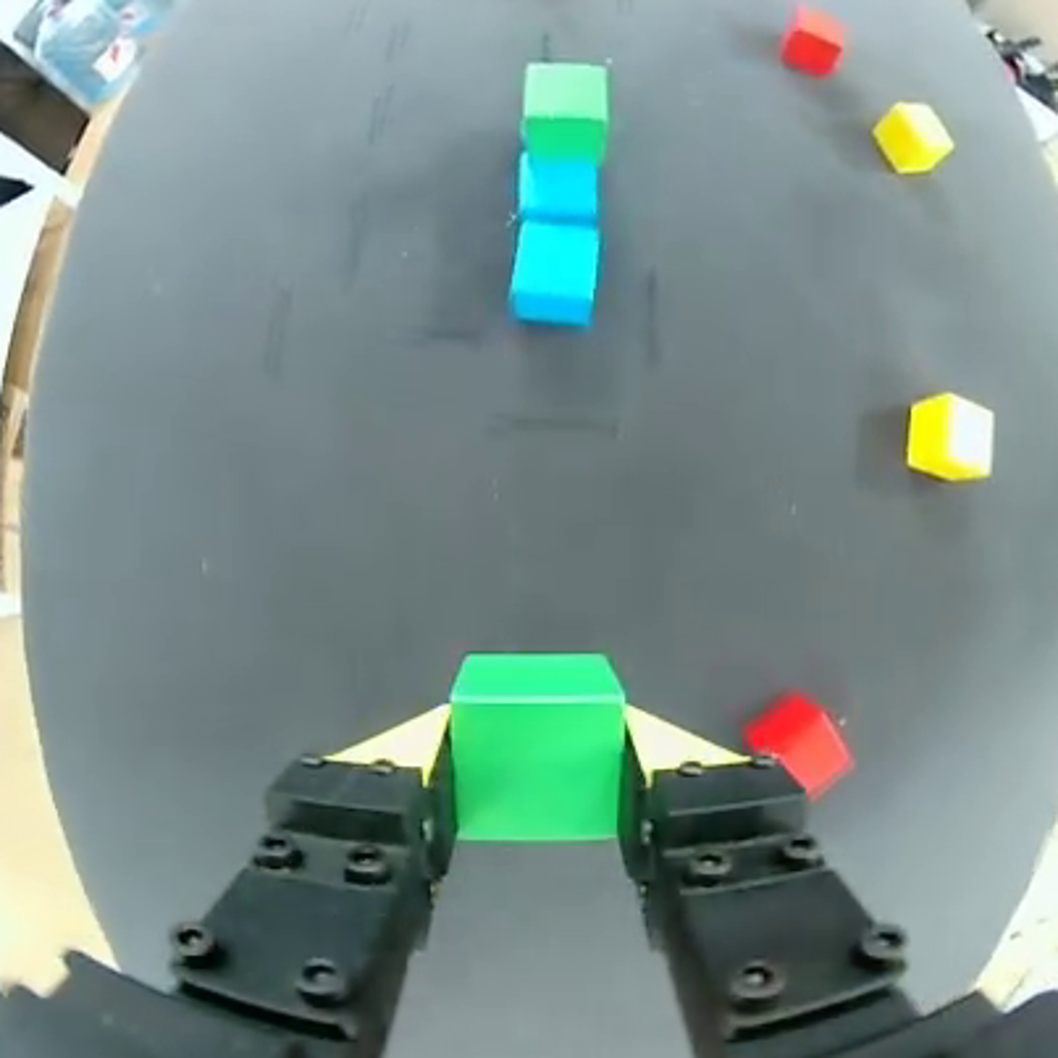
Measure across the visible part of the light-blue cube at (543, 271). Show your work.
True span ≈ 2.9 cm
Endpoints: (515, 268), (594, 278)
Span in the image = √((594 - 515)² + (278 - 268)²) = 80 px
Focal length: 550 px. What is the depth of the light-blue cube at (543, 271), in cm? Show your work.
Distance = focal length × true span / span in the image = 550 × 2.9 / 80 = 19.9 cm
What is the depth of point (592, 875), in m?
0.212
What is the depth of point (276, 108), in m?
0.223
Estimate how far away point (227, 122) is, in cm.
22.3
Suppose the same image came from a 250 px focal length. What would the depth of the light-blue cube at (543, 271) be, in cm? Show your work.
Distance = focal length × true span / span in the image = 250 × 2.9 / 80 = 9.1 cm
